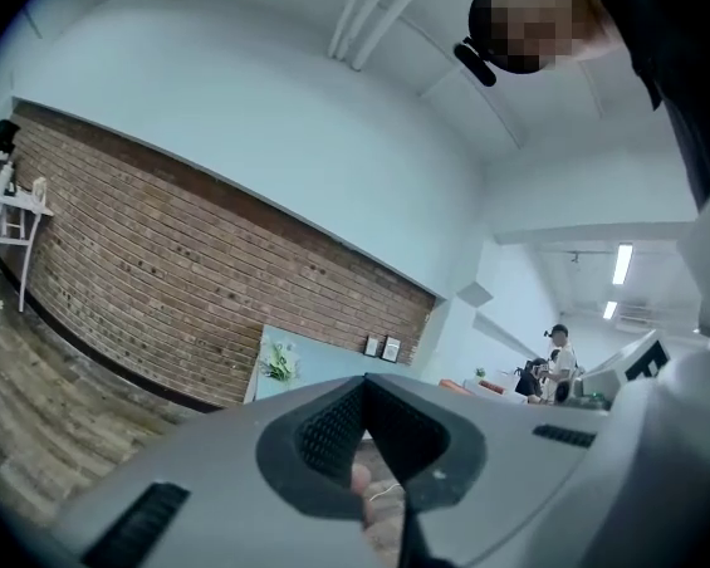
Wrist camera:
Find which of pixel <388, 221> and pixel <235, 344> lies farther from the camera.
pixel <388, 221>
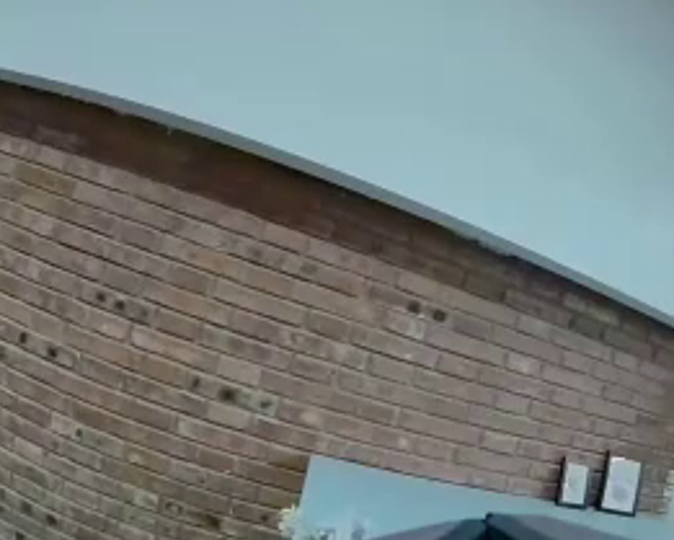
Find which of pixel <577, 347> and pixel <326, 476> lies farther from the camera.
pixel <577, 347>
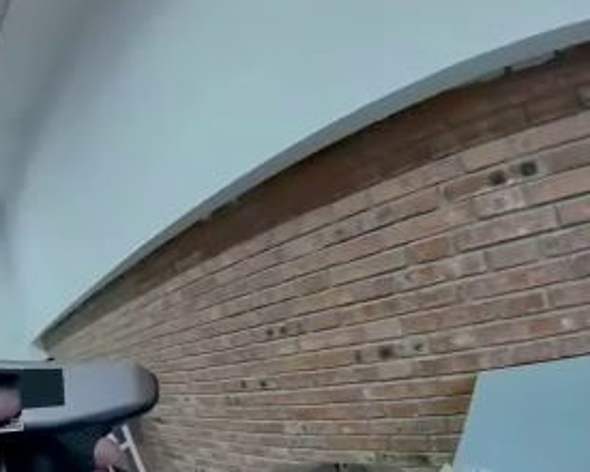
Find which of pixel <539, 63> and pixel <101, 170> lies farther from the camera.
pixel <101, 170>
